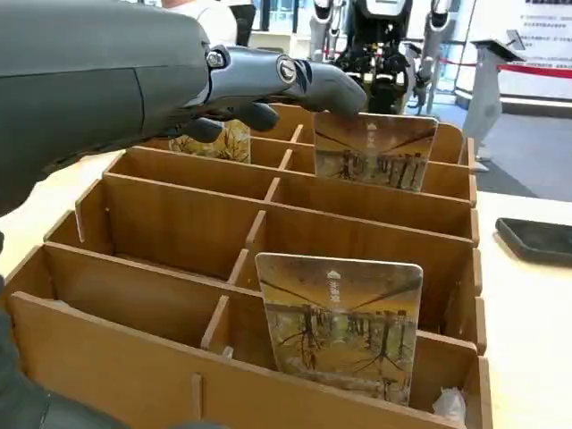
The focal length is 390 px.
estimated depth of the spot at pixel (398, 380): 14.4 centimetres
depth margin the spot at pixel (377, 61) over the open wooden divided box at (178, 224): 194.1 centimetres
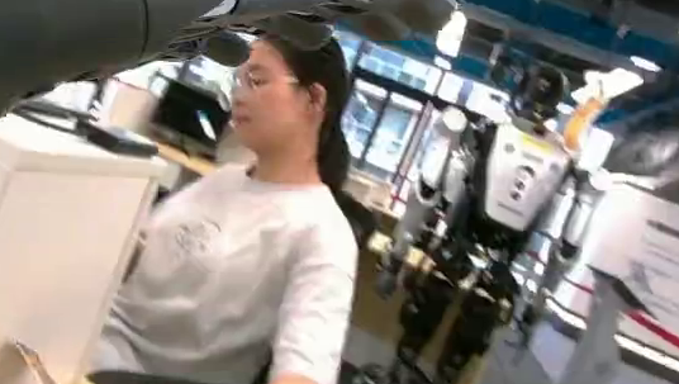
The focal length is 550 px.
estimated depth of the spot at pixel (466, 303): 230.6 centimetres
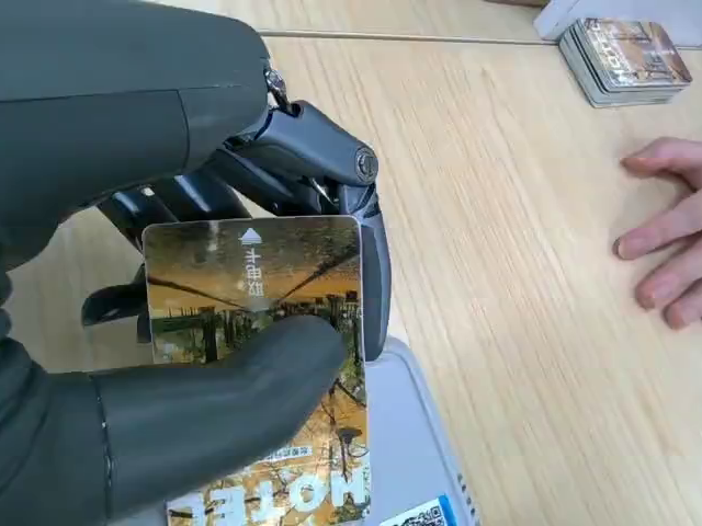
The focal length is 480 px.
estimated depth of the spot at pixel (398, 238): 24.4 centimetres
